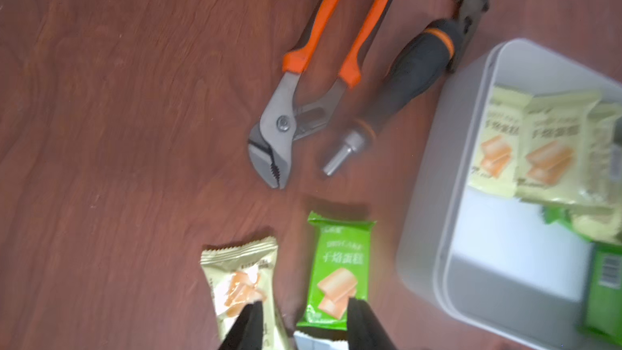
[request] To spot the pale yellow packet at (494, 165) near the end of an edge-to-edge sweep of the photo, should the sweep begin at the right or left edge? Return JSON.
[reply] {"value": "left"}
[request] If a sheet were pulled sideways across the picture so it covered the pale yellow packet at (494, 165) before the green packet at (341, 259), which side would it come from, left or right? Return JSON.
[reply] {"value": "right"}
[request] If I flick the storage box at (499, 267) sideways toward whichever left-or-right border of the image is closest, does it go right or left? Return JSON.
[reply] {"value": "right"}
